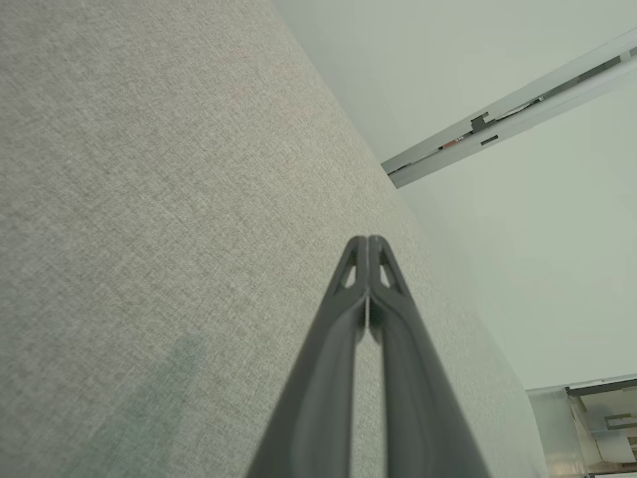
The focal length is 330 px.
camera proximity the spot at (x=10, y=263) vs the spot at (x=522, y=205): spot at (x=10, y=263)
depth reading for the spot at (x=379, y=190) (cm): 36
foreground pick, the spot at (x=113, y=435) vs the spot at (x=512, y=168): spot at (x=113, y=435)
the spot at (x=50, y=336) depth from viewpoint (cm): 12
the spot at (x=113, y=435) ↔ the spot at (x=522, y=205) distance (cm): 79
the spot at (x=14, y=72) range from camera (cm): 14
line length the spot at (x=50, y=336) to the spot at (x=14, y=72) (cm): 11
